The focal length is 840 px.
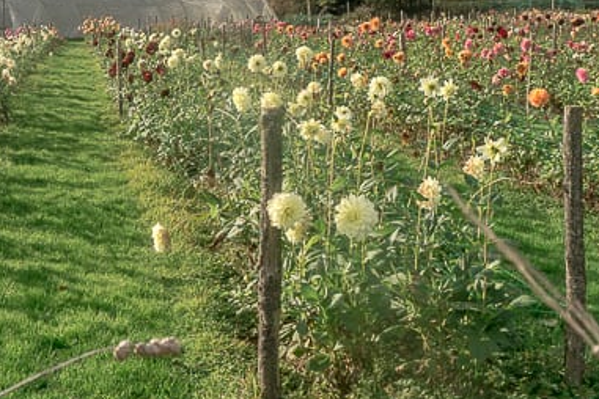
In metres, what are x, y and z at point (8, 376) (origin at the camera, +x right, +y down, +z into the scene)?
(-1.30, 0.80, 3.68)

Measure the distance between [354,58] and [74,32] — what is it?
21720 millimetres

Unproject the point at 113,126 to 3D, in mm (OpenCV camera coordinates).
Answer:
(-2266, -886, 10023)

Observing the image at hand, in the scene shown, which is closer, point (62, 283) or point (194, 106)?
point (62, 283)

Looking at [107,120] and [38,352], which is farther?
[107,120]

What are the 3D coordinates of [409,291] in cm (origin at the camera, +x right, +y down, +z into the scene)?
(44, 38, 372)

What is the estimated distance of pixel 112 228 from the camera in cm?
593

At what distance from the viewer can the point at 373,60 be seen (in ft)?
37.4

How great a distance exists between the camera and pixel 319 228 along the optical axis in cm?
432

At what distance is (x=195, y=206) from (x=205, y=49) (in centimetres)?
473

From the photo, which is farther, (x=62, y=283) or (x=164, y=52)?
(x=164, y=52)

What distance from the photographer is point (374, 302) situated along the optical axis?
3.70 m

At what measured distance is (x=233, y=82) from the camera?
860cm

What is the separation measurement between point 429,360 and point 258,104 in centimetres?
323

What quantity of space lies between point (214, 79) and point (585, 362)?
451cm

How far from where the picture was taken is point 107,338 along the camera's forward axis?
4133mm

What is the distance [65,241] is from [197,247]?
910 millimetres

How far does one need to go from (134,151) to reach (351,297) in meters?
5.19

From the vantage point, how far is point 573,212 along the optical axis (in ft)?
12.2

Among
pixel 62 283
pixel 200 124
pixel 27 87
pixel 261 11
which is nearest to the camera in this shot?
pixel 62 283

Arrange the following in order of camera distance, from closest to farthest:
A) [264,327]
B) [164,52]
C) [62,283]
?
[264,327] < [62,283] < [164,52]

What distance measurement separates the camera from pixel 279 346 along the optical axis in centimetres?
375

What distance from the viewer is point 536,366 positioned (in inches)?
158
